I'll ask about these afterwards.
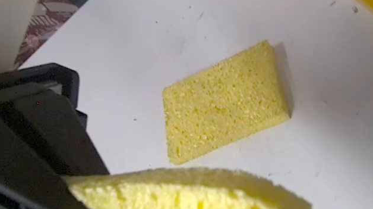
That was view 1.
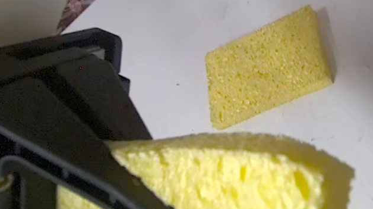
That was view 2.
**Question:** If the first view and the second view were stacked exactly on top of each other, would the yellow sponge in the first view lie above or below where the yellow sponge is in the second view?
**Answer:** Below.

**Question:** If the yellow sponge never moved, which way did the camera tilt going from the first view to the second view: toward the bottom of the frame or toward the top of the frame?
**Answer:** Toward the bottom of the frame.

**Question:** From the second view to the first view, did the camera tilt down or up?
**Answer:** Up.

